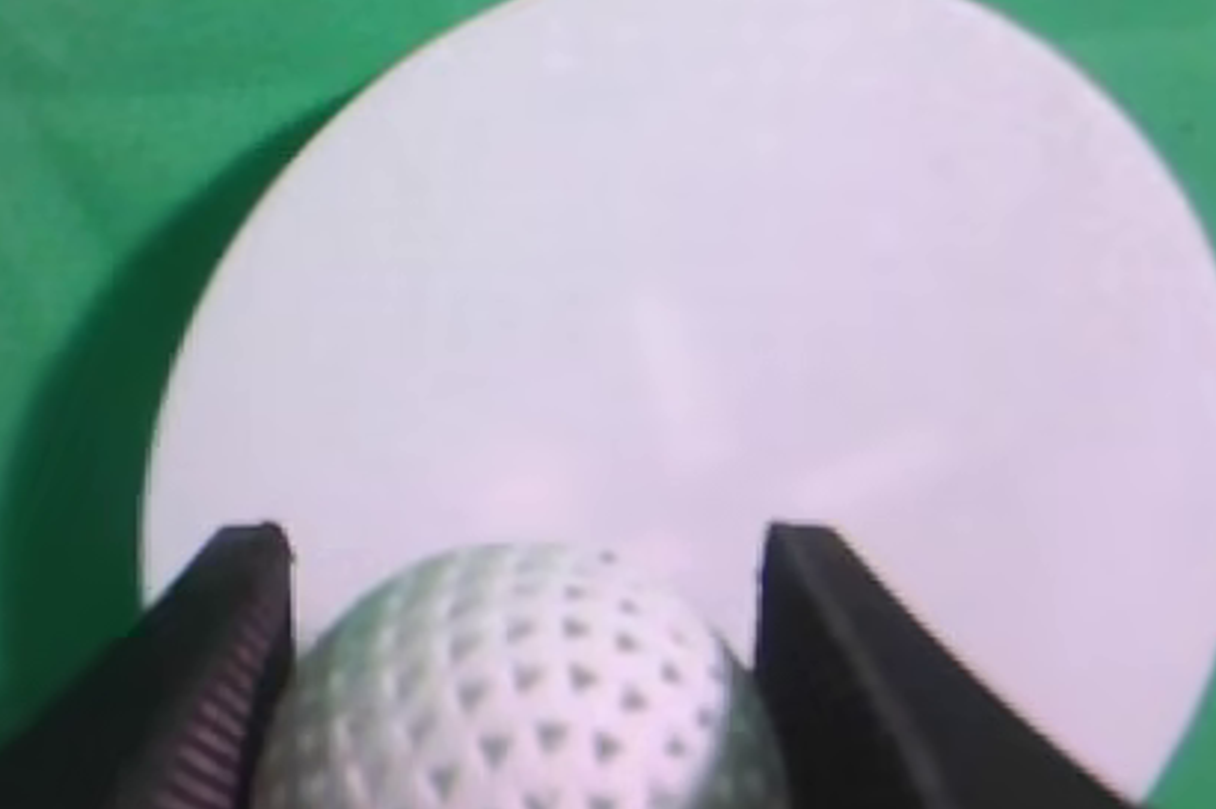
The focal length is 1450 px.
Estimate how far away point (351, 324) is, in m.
0.152
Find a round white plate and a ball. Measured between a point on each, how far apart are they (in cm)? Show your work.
Round white plate: pixel (701, 247), depth ≈ 15.5 cm
Ball: pixel (523, 807), depth ≈ 8.9 cm
Offset in the image plane ≈ 4.0 cm
Depth offset = 15.5 - 8.9 = 6.6 cm
Distance = √(offset in the image plane² + depth offset²) = √(4.0² + 6.6²) = 7.7 cm
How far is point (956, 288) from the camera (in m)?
0.157
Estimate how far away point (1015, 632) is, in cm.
16.3
